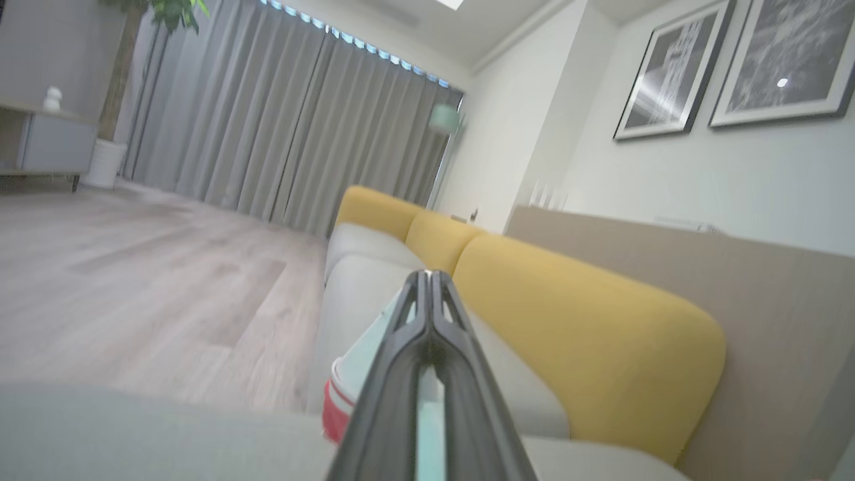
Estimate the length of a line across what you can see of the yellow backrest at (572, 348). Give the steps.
Real span ≈ 76.3 cm
Opposite edges: (477, 315), (710, 396)
Apparent span = √((710 − 477)² + (396 − 315)²) = 247 px
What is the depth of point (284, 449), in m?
0.34
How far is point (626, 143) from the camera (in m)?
1.65
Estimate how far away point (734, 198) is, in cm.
111.9
